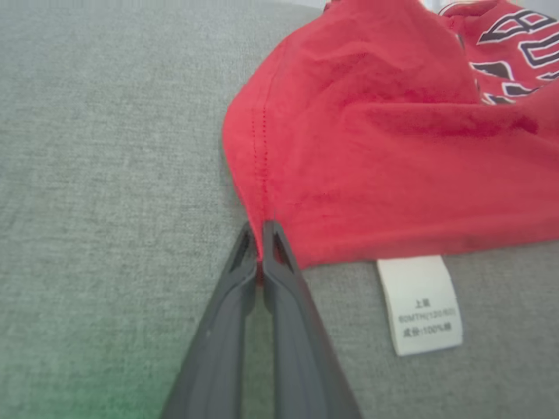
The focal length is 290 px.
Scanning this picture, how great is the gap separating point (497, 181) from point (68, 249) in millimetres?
199

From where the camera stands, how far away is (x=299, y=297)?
7.2 centimetres

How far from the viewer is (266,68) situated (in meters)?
0.16

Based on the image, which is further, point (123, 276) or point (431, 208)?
point (431, 208)

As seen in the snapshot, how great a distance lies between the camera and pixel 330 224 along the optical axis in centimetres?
11.8

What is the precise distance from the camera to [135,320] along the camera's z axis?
8.2 centimetres

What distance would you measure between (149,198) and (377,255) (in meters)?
0.09

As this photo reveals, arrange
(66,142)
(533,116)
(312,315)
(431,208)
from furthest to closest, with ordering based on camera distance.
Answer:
(533,116) → (431,208) → (66,142) → (312,315)

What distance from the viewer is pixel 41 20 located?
16.3 centimetres

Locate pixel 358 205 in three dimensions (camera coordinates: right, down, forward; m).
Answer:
(0.035, -0.002, 0.126)

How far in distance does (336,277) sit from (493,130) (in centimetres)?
14.1

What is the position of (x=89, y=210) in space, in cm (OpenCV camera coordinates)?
(-6.9, 0.0, 9.6)

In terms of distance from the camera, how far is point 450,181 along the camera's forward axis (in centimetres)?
14.7

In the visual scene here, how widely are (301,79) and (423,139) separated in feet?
0.24

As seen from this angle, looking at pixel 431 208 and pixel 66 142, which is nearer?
pixel 66 142

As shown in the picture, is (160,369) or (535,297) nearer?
(160,369)

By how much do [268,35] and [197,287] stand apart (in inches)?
7.59

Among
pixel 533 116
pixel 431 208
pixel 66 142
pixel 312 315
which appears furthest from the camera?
pixel 533 116

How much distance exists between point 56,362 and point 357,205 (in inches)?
4.78

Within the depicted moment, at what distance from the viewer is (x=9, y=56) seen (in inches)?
5.27

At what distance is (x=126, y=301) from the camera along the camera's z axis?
8.4 centimetres

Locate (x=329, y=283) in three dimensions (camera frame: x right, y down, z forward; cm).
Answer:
(1.8, 2.7, 10.3)

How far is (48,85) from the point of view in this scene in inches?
4.97
